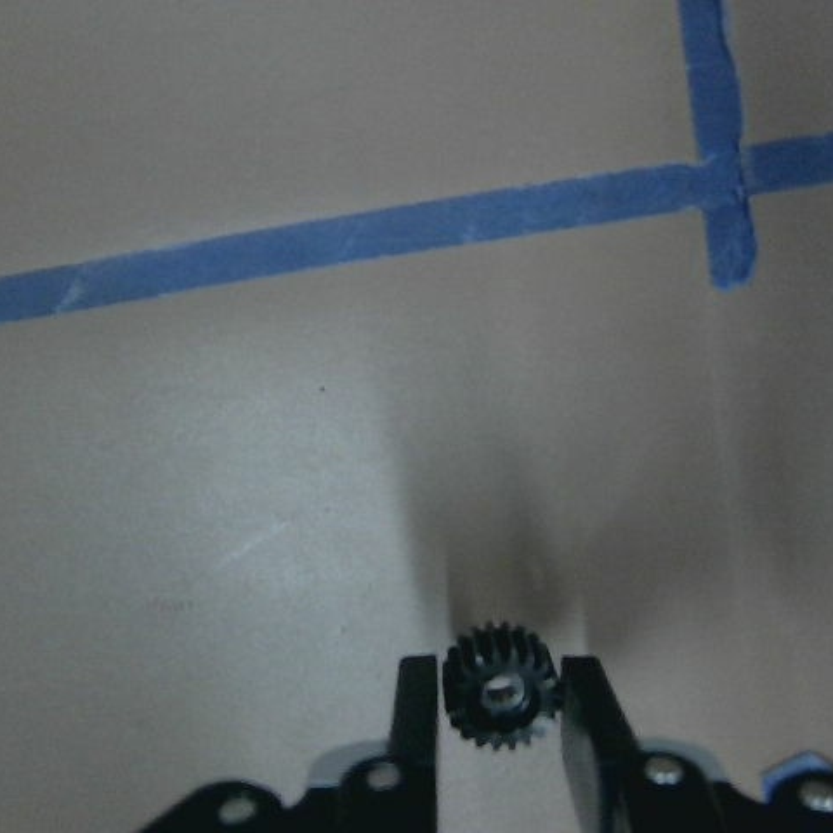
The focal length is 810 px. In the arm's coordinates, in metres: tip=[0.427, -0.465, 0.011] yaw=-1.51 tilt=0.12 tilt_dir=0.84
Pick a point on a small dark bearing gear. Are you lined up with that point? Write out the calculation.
Small dark bearing gear: at (498, 672)
Where the gripper would land: (498, 707)
Gap right in the image ≈ 0.000 m
Gap up in the image ≈ 0.011 m
Image right, in the arm's axes = (cos(yaw), sin(yaw)) = (cos(-1.51), sin(-1.51)) = (0.061, -0.998)
Image up, in the arm's axes = (-sin(yaw), cos(yaw)) = (0.998, 0.061)
Move = gap right × image right + gap up × image up = 0.000 × (0.061, -0.998) + 0.011 × (0.998, 0.061) = (0.011, 0.001) m
Goal = tip + move = (0.427, -0.465) + (0.011, 0.001) = (0.438, -0.464) m
Distance to move = √(0.011² + 0.001²) = 0.011 m
Lined up (within 0.02 m)? 0.011 < 0.02, so yes
